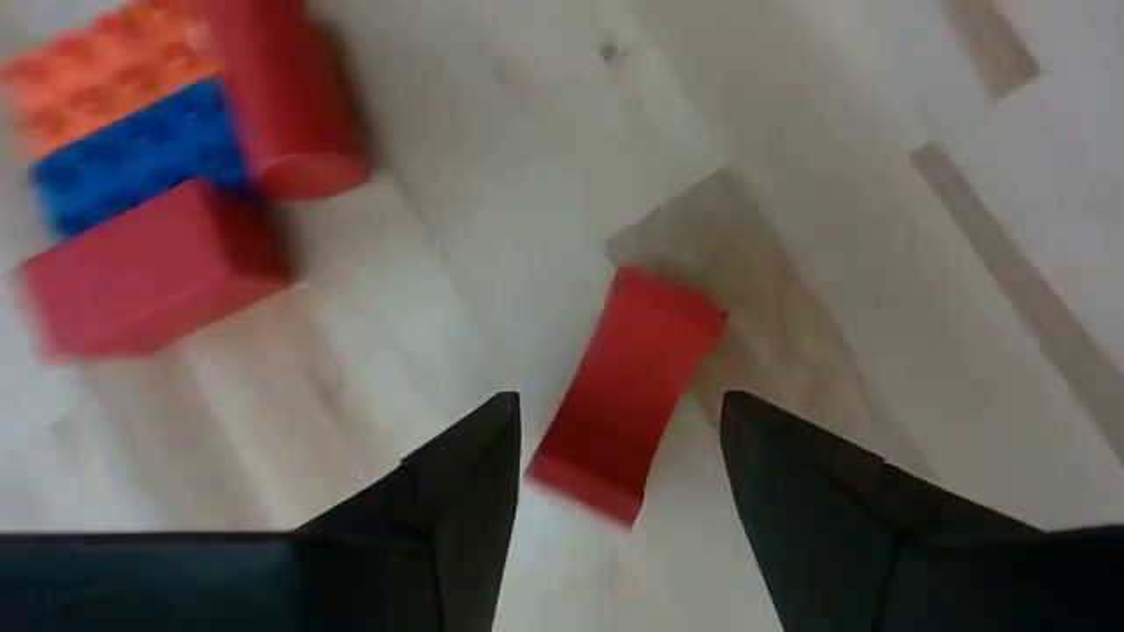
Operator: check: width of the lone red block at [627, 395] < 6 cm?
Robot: yes
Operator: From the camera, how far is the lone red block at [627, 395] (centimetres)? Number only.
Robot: 14.7
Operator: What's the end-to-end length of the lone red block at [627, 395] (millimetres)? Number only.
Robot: 62
